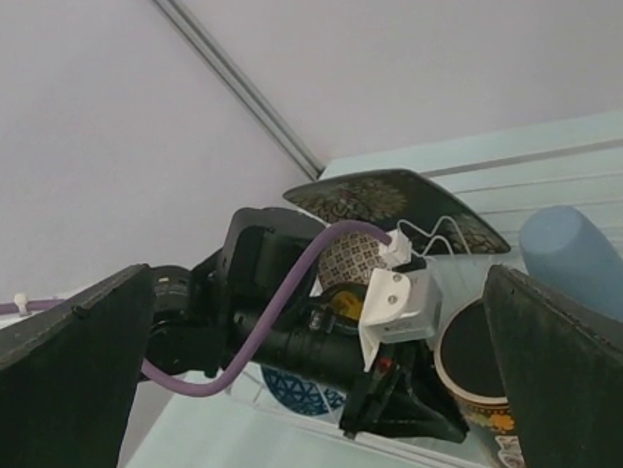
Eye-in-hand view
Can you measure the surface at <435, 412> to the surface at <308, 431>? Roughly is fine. About 275 millimeters.
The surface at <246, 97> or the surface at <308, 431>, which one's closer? The surface at <308, 431>, it seems.
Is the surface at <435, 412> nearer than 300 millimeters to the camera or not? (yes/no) no
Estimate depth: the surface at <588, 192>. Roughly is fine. Close to 606 millimeters.
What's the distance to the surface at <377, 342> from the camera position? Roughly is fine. About 389 millimeters from the camera.
